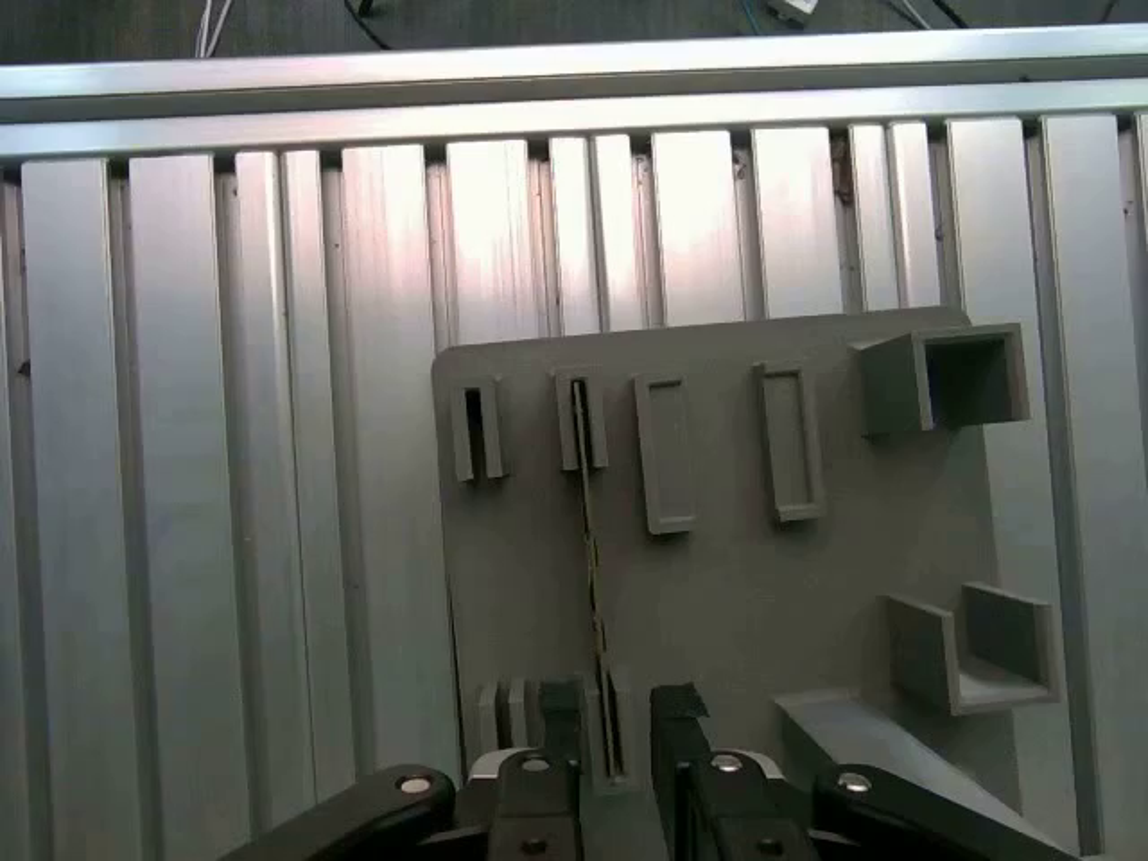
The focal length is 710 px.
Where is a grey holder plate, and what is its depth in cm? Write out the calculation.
Position in the image: (790, 630)
Edge pixels: (453, 612), (993, 559)
Span in the image = √((993 - 453)² + (612 - 559)²) = 543 px
True span ≈ 20.6 cm
Distance from the camera = focal length · true span / span in the image = 710 · 20.6 / 543 = 26.9 cm
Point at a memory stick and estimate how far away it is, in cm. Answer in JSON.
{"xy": [589, 537], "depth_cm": 25.8}
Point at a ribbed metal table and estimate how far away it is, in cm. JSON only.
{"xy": [216, 449], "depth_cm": 26.5}
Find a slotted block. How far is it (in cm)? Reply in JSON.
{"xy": [610, 709], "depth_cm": 24.6}
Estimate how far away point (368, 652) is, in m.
0.266
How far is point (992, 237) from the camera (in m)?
0.282
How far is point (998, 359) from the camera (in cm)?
23.8
